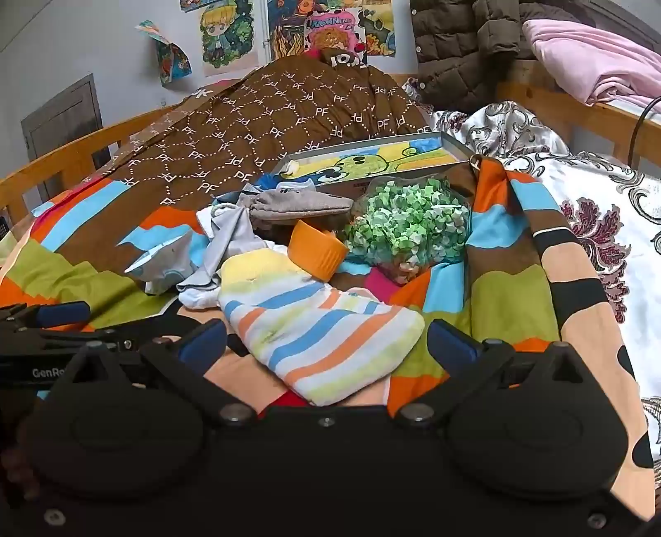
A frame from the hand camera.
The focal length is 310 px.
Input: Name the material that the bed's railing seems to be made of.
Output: Wood
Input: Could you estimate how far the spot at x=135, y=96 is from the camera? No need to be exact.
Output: about 1166 millimetres
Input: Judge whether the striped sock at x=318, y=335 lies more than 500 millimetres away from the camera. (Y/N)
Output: N
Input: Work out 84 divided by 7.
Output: 84 divided by 7 is 12.
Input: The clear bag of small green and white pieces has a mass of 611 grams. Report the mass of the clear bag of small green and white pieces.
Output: The bag has a mass of 611 grams.
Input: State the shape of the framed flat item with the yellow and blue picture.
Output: It is rectangular.
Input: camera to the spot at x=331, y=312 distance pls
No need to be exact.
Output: about 265 millimetres
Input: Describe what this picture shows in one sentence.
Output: A black gripper faces a bed covered with a colorful patterned blanket, on which lie a striped cloth item, some grey fabric, an orange cup-like object, a clear bag of small green and white pieces, and a framed picture or tray.
